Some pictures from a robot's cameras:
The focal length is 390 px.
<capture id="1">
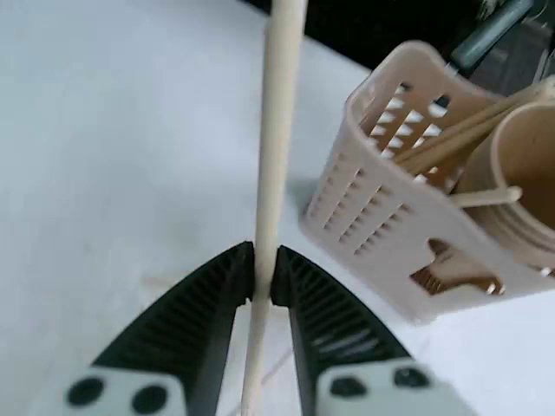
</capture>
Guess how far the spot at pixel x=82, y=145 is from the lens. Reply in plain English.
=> Roughly 382 mm from the viewpoint.
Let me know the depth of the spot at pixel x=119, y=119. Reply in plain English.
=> Roughly 402 mm from the viewpoint.
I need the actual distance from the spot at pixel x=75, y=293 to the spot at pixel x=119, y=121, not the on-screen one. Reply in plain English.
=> Straight line: 175 mm.
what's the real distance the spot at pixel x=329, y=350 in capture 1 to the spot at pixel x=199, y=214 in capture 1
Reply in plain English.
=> 287 mm or so.
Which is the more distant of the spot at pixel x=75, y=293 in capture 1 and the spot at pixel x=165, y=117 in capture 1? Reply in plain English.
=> the spot at pixel x=165, y=117 in capture 1
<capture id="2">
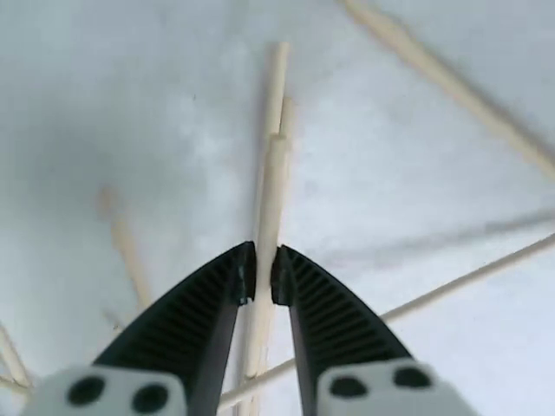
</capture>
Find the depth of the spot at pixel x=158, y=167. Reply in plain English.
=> Roughly 168 mm.
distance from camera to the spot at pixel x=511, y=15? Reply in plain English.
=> The spot at pixel x=511, y=15 sits about 144 mm away.
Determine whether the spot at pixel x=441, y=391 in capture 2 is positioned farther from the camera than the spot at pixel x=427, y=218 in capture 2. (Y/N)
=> N
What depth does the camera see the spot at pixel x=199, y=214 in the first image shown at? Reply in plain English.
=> It's about 363 mm away.
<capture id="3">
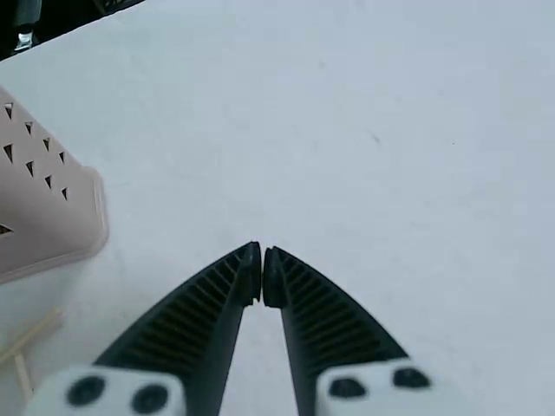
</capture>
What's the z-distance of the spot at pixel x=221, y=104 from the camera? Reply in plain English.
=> About 319 mm from the camera.
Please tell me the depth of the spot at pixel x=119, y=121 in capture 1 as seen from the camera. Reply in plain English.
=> About 401 mm.
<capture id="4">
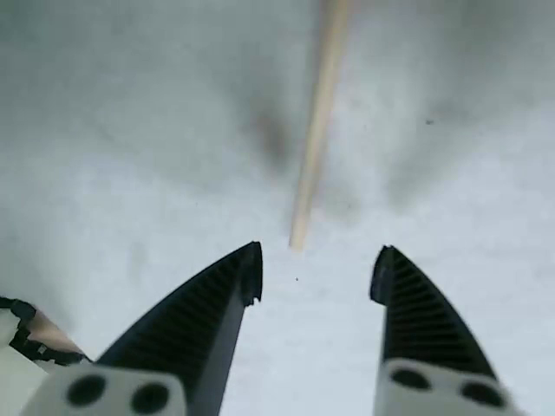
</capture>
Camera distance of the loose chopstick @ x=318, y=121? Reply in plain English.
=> I'd estimate 134 mm.
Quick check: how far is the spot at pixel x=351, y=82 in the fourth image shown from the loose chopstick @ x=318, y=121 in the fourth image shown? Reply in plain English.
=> About 16 mm, straight-line.
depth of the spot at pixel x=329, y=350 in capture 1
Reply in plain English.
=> 88 mm.
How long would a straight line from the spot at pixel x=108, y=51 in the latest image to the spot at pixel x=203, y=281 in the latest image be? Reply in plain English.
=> I get 85 mm.
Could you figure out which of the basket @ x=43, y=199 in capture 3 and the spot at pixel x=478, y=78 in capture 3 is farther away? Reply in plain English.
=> That's the spot at pixel x=478, y=78 in capture 3.
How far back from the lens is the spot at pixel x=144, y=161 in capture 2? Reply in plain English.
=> It's about 167 mm away.
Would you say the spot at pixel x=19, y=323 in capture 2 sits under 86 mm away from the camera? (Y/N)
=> N
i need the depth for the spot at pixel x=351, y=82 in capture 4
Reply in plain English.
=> It's about 125 mm away.
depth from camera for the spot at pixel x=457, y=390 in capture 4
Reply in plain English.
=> Roughly 73 mm.
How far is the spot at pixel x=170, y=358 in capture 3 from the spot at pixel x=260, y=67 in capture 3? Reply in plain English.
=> Roughly 284 mm.
